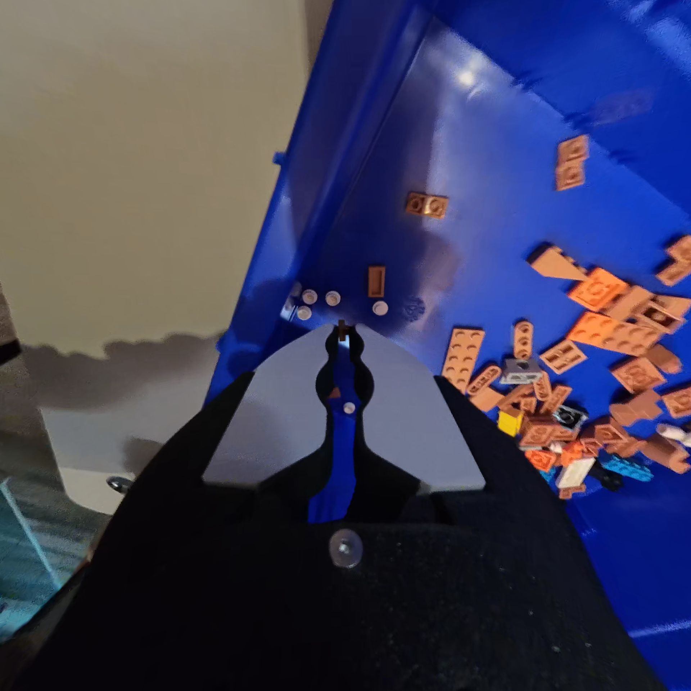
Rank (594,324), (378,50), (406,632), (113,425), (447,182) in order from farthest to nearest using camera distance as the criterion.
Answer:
(113,425), (594,324), (447,182), (378,50), (406,632)

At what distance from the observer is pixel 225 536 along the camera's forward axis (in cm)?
5.1

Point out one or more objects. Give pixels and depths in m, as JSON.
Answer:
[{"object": "blue bin", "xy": [486, 261], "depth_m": 0.135}]

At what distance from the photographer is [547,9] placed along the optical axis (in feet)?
0.230

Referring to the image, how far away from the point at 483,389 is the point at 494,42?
148 millimetres

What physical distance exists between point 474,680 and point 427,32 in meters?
0.158

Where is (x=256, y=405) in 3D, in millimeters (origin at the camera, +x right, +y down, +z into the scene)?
(-26, 17, 83)

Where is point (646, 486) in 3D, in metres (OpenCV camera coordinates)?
(0.201, 0.094, 0.193)

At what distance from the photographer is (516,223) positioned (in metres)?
0.125

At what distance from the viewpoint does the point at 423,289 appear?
145mm

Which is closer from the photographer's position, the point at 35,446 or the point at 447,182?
the point at 447,182

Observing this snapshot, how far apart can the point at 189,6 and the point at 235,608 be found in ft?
0.566

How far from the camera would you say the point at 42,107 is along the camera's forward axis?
122 mm

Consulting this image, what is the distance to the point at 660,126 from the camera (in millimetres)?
83

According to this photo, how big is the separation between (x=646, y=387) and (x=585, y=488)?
0.315 ft

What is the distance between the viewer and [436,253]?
135 mm

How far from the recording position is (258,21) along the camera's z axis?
10.2 cm

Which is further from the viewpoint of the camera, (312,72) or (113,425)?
(113,425)
